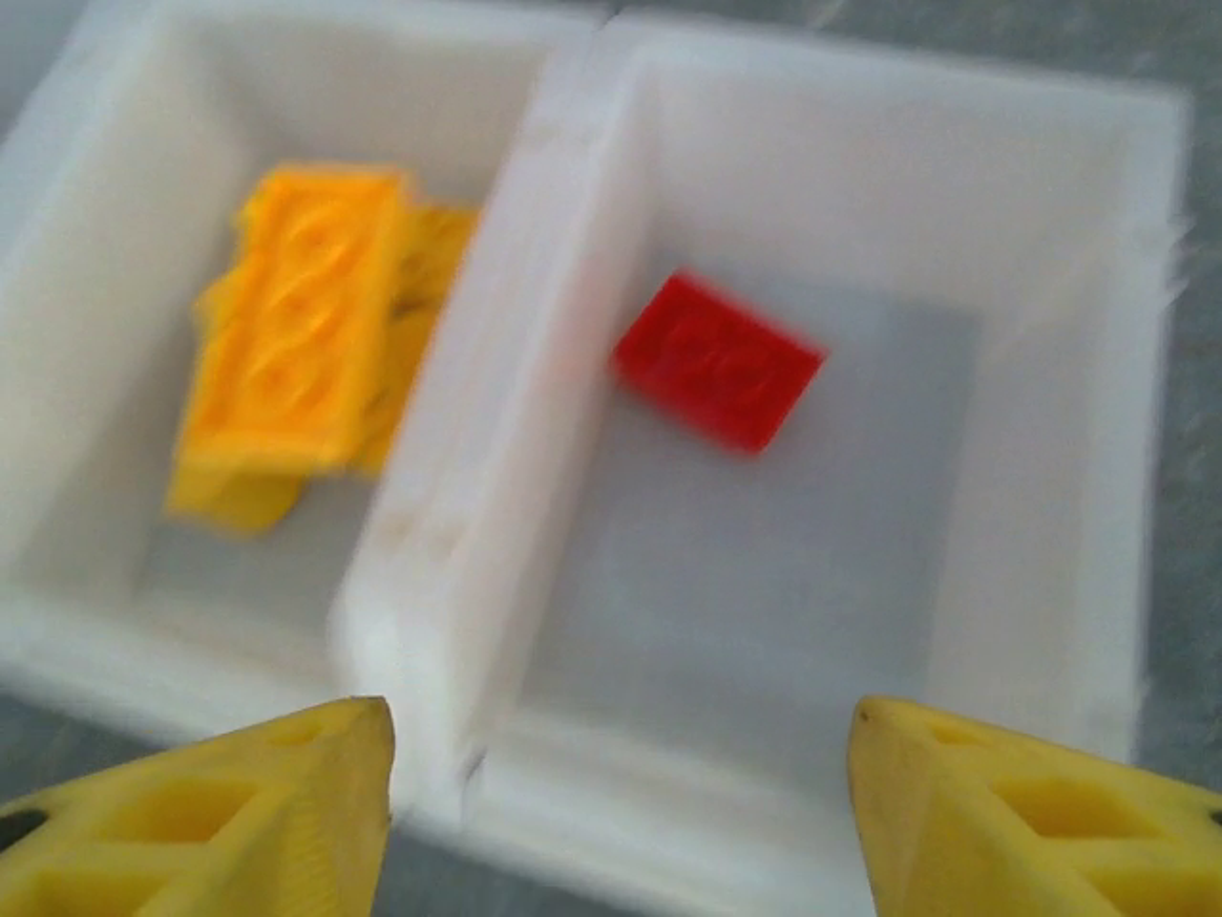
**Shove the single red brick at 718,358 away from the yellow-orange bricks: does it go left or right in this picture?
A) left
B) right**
B

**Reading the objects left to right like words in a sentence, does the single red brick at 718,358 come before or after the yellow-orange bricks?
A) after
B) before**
A

